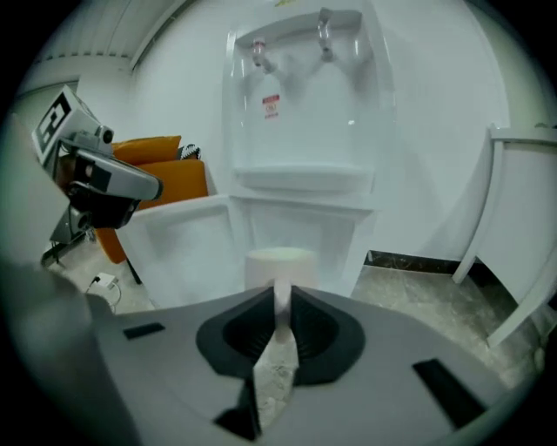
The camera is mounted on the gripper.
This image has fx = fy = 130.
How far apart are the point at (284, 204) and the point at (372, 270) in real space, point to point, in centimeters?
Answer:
62.3 cm
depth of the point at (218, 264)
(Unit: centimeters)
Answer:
33.5 cm
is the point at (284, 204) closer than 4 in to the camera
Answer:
nope
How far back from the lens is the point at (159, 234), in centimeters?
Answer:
23.0 cm
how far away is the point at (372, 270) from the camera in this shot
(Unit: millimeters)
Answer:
574 mm
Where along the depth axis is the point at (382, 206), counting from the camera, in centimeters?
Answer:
16.3 cm
